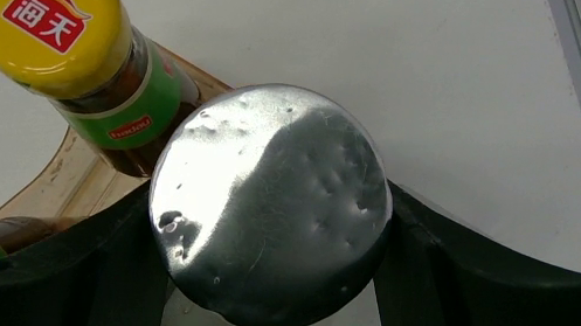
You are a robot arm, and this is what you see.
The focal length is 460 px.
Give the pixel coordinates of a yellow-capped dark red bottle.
75,49

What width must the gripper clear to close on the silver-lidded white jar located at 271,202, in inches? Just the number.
2.1

